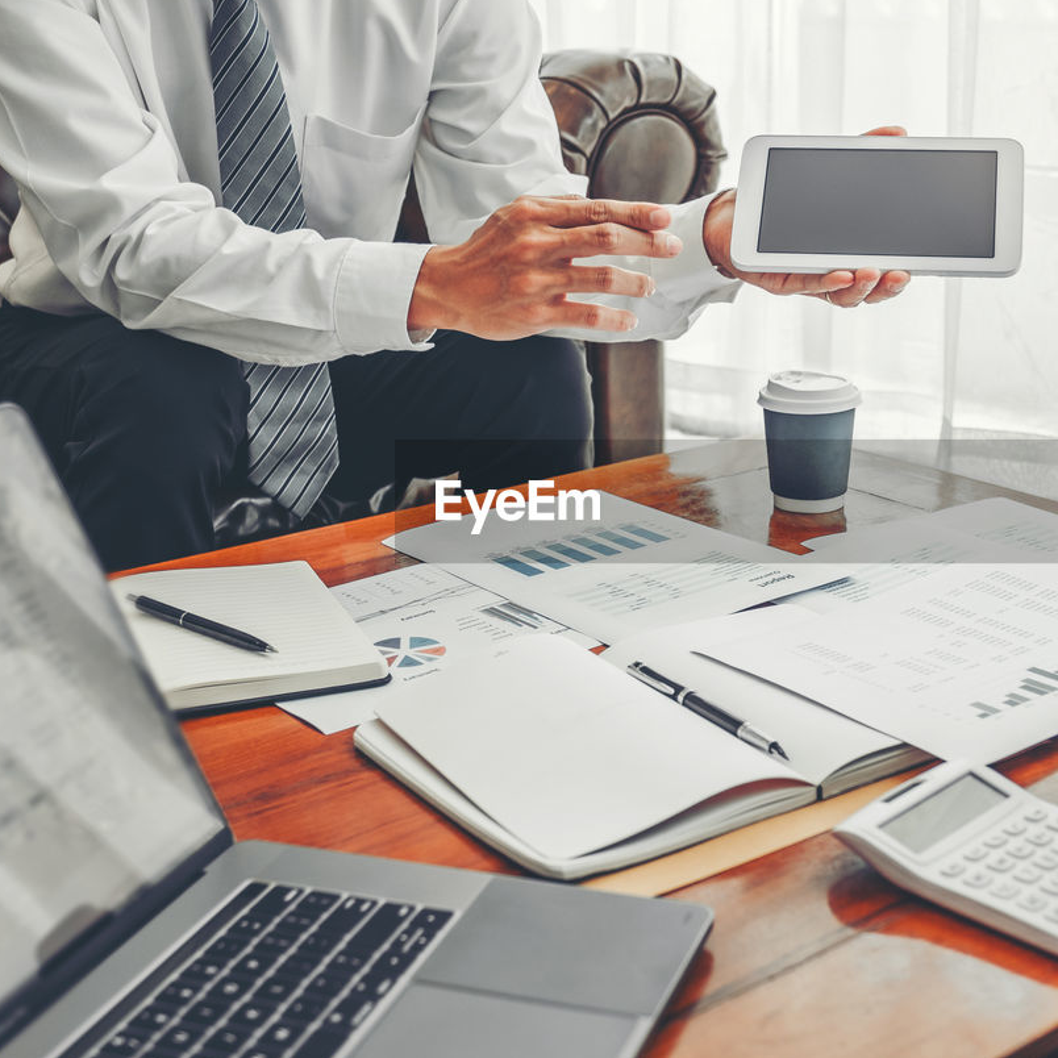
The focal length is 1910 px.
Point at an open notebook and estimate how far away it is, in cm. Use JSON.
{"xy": [612, 749], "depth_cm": 104.3}
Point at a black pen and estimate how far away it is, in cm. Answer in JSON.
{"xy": [707, 709], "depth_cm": 110.6}
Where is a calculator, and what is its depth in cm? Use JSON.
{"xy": [1020, 863], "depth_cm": 94.3}
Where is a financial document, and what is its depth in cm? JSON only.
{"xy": [990, 654], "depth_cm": 117.3}
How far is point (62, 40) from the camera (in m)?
1.597
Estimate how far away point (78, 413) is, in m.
1.589
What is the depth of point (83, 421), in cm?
157.8
